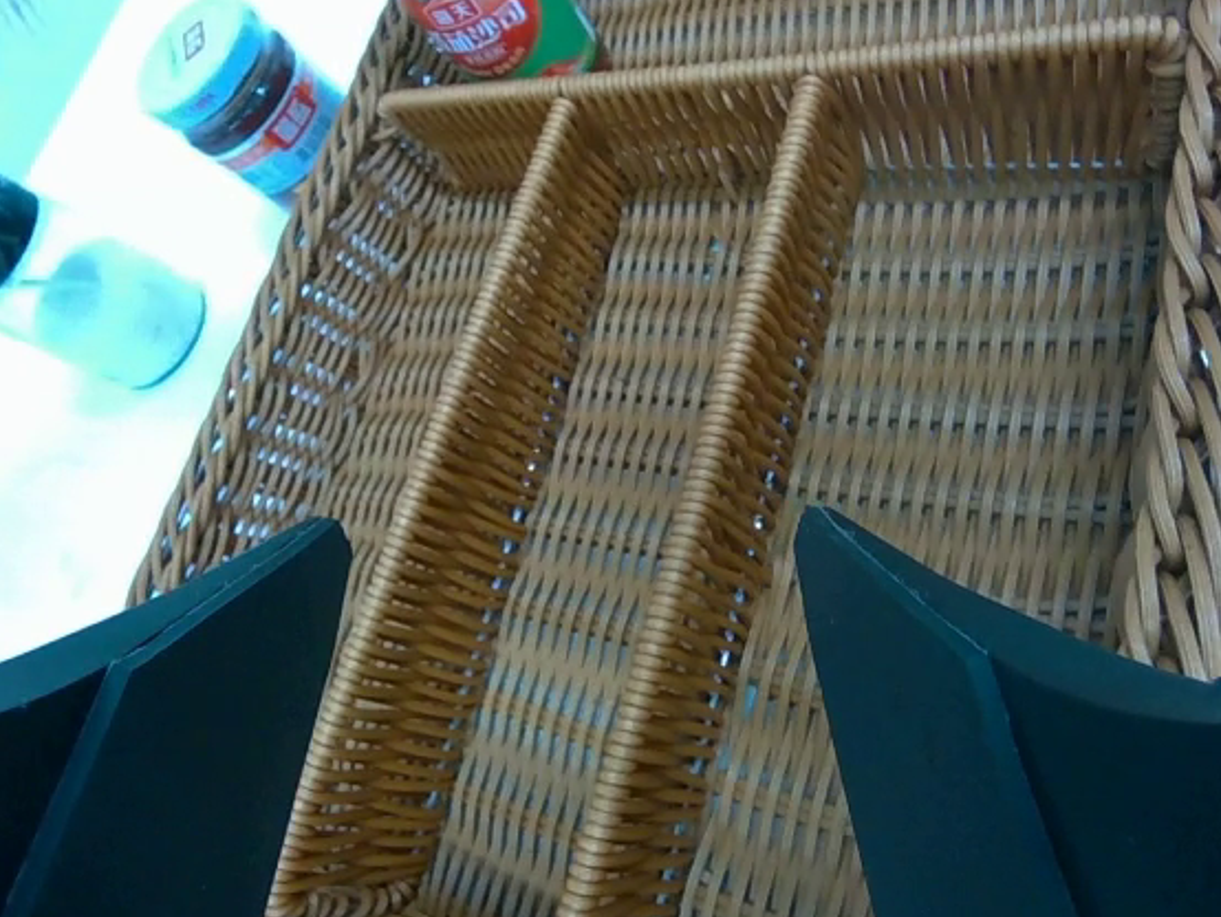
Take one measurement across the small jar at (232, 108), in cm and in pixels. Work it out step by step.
Real size: about 5.7 cm
Edge pixels: (201, 151), (284, 40)
Size in the image = sqrt((284 - 201)^2 + (151 - 40)^2) = 139 px
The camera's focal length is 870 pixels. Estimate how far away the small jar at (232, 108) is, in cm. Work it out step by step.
Distance = focal length * real size / size in the image = 870 * 5.7 / 139 = 35.7 cm
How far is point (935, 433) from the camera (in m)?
0.237
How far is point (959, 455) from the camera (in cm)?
23.1
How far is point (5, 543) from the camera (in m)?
0.448
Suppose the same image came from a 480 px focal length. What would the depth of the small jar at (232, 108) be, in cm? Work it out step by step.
Distance = focal length * real size / size in the image = 480 * 5.7 / 139 = 19.7 cm
